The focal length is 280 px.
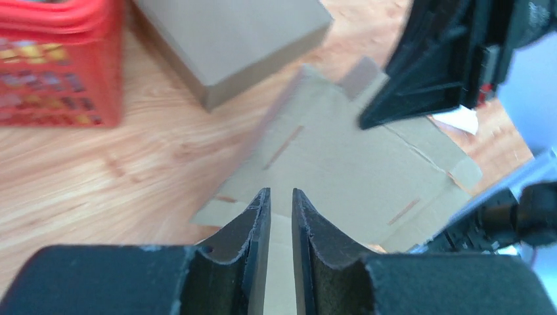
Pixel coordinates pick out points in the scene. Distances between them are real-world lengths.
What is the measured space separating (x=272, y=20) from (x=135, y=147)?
0.896 feet

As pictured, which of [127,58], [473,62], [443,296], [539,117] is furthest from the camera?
[539,117]

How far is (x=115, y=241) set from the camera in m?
0.342

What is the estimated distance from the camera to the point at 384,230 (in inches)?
13.40

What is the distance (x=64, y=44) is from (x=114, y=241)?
24.8 centimetres

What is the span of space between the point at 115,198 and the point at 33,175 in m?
0.094

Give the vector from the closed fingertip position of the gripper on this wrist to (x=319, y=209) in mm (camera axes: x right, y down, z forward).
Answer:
(37, 31, 129)

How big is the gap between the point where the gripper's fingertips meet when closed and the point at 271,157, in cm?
7.5

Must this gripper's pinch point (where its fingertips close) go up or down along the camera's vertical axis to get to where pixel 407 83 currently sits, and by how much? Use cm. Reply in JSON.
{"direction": "up", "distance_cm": 7.5}

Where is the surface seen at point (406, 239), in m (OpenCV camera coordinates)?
(0.157, 0.100, 0.359)

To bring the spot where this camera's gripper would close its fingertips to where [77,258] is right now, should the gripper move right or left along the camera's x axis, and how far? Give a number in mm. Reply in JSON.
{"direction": "left", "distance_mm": 23}

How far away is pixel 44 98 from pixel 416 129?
1.147 ft

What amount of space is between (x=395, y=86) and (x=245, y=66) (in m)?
0.242

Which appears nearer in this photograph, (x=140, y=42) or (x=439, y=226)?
(x=439, y=226)

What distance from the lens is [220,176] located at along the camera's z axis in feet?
1.324

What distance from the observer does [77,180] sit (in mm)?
347

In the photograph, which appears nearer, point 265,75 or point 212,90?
point 212,90

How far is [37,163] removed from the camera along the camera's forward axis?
0.339 meters

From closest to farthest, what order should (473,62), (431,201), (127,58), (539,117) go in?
(473,62) → (431,201) → (127,58) → (539,117)

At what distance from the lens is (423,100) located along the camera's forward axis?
223 mm

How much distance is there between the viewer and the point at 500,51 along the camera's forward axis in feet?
0.619

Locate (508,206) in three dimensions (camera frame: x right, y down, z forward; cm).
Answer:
(38.1, 7.8, 47.6)

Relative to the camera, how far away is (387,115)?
0.225m

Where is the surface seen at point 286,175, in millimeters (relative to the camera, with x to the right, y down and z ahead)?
(2, 13, 237)

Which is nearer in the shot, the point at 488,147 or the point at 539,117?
the point at 488,147

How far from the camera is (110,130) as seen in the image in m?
0.375

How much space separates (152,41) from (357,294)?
0.478 meters
